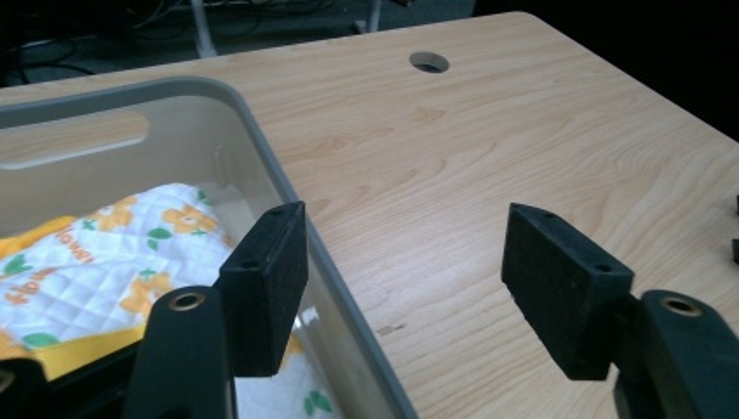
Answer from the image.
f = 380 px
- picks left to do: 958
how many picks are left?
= 958 picks left
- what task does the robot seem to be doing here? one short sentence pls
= It seems to be picking up or placing a patterned cloth item in a plastic bin.
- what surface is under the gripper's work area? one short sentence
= It's a light wood-grain tabletop with a round hole in it.
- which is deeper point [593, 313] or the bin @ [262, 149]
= bin @ [262, 149]
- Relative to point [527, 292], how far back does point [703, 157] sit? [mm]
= 310
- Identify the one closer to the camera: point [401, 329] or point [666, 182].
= point [401, 329]
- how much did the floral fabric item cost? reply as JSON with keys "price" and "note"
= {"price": null, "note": "can't tell the price from the photo"}
